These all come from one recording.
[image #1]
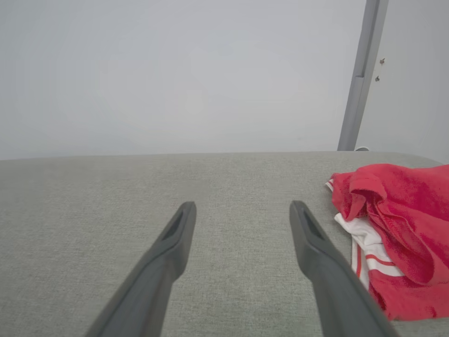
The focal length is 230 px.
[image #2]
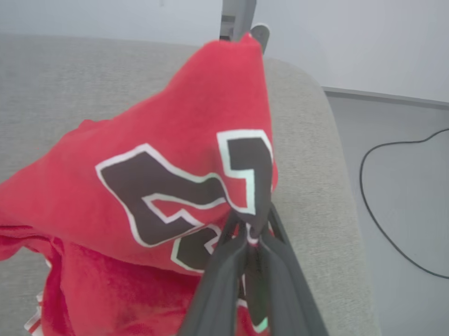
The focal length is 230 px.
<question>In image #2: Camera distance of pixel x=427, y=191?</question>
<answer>75.2 cm</answer>
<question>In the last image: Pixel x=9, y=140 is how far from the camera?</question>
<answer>23.7 cm</answer>
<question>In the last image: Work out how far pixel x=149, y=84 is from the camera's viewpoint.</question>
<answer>29.5 cm</answer>
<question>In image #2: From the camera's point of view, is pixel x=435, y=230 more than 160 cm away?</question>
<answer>no</answer>
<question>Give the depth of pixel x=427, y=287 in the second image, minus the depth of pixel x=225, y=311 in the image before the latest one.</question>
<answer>46.2 cm</answer>
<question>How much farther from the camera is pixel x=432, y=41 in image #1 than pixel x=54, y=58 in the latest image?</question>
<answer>19.8 cm</answer>
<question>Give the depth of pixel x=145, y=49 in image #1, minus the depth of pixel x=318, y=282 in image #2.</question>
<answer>27.8 cm</answer>
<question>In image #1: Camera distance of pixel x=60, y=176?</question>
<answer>39.0 cm</answer>
